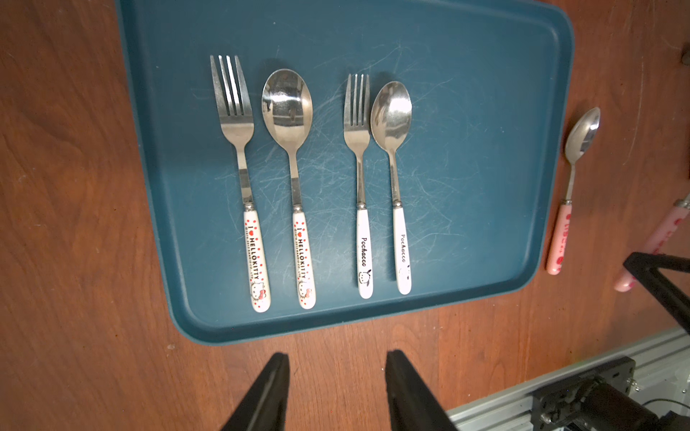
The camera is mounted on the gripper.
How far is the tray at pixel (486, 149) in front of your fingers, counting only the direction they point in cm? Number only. 18.3
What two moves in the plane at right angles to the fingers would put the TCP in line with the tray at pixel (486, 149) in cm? 14.5 right, 3.5 up
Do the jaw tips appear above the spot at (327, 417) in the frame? yes
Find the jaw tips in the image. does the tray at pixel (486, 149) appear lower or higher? higher
